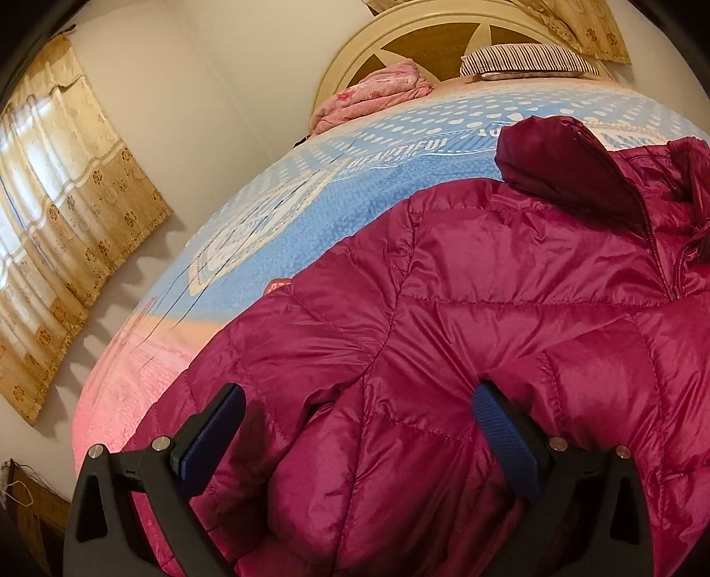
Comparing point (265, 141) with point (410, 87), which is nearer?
point (410, 87)

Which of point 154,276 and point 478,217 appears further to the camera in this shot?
point 154,276

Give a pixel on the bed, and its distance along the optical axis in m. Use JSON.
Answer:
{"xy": [310, 213], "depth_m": 0.324}

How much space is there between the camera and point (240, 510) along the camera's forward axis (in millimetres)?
78

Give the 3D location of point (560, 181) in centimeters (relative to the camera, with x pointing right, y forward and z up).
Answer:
(11.3, 11.0, 6.9)

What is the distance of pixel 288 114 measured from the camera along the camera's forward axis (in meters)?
1.52

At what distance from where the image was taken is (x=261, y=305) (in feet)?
0.60

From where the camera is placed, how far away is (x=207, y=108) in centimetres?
134.5

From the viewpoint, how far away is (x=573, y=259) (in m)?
0.09

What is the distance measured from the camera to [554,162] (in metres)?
0.10

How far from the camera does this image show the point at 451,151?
0.29m

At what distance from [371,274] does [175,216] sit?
5.540 ft

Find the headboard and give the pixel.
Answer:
(425, 40)

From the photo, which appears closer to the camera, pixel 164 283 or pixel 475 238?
pixel 475 238

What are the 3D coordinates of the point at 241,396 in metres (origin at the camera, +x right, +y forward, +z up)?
(-0.048, 0.100, -0.037)

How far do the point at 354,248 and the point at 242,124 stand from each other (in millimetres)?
2170

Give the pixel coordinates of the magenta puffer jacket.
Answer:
[488,289]

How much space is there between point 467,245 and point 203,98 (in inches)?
86.62

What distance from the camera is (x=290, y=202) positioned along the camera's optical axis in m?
0.41

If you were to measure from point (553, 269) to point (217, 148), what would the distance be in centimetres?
205.6
